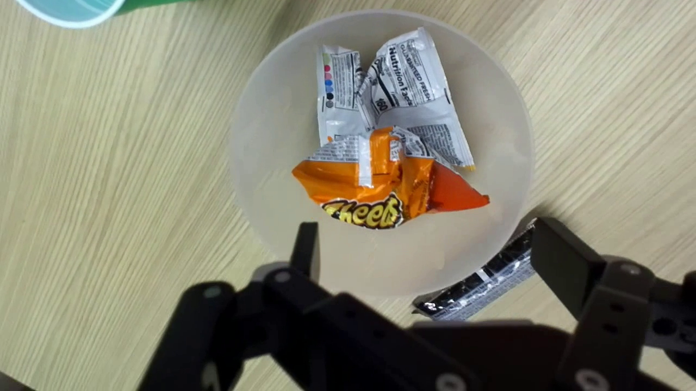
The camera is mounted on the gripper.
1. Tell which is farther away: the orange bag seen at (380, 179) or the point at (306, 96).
The point at (306, 96)
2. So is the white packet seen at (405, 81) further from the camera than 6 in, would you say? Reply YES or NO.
YES
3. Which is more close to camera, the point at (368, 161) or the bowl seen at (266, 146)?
The point at (368, 161)
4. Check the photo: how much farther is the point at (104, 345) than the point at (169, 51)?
Around 6.6 in
